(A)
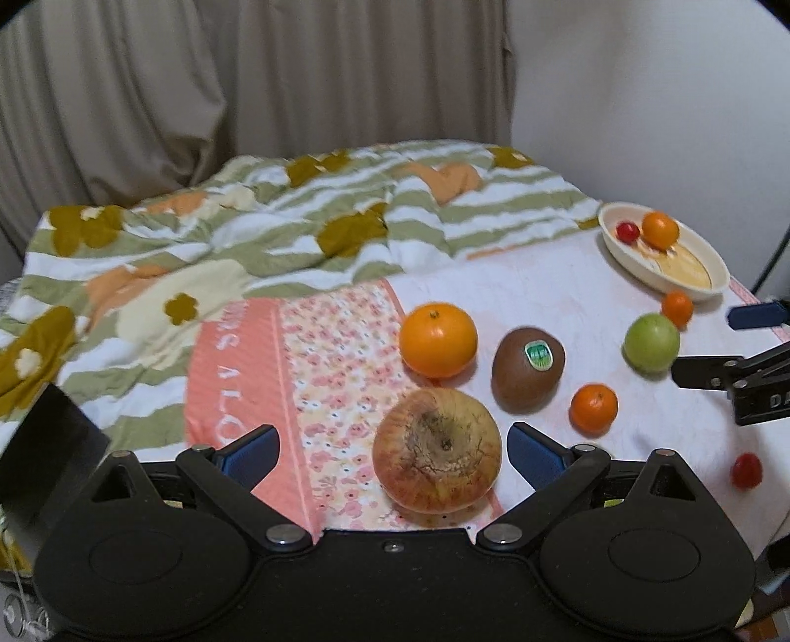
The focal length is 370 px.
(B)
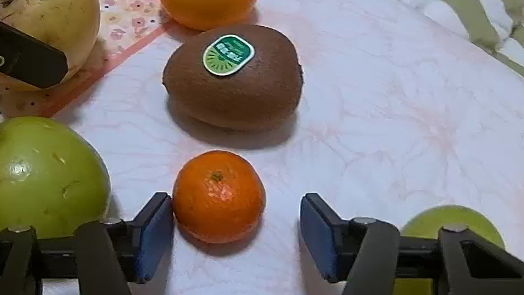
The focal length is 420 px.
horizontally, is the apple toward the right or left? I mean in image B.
left
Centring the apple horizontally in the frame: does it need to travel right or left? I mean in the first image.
left
